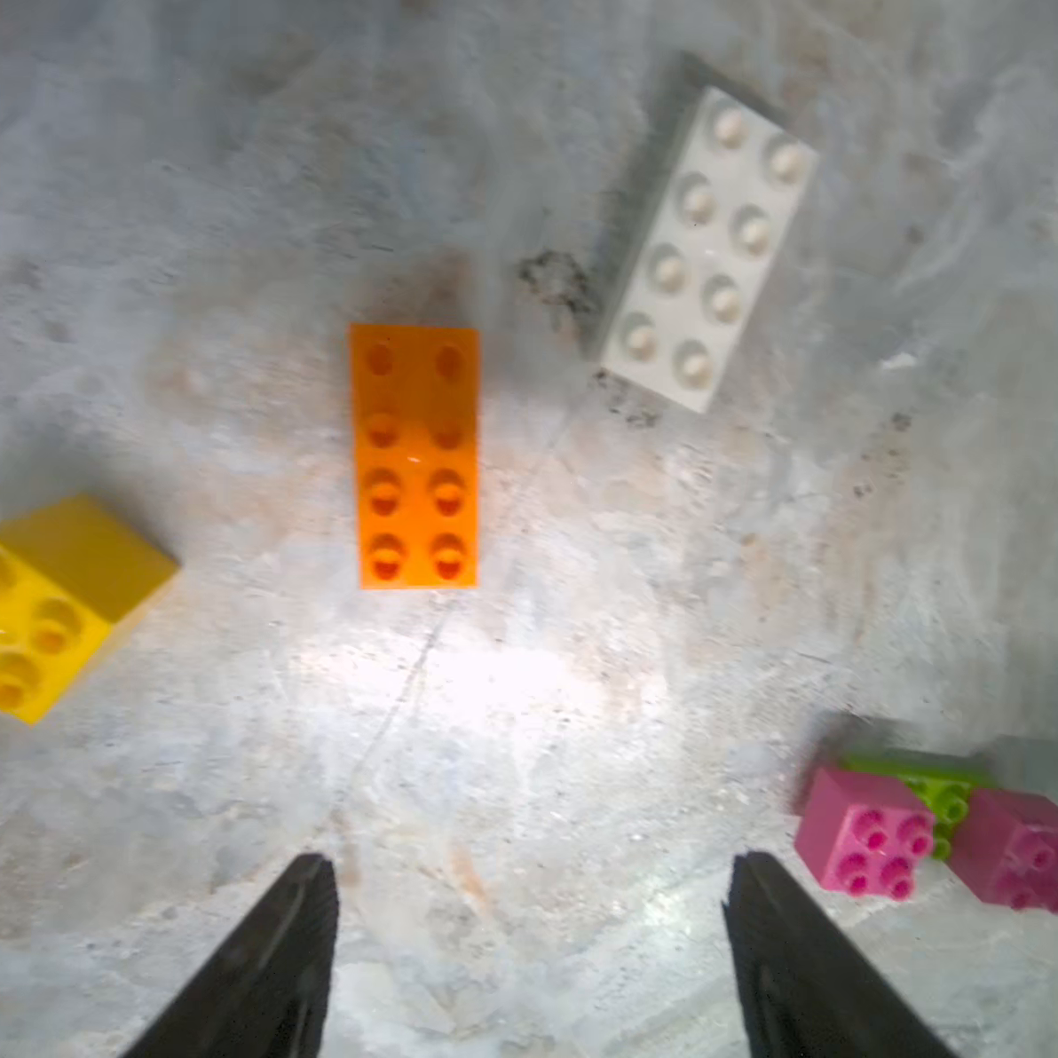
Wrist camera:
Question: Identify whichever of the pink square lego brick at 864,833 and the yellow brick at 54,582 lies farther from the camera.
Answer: the pink square lego brick

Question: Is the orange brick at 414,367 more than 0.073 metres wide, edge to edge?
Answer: no

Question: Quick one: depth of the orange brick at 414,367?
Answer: 14.7 centimetres

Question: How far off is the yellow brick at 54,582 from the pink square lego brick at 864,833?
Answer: 23.7 centimetres

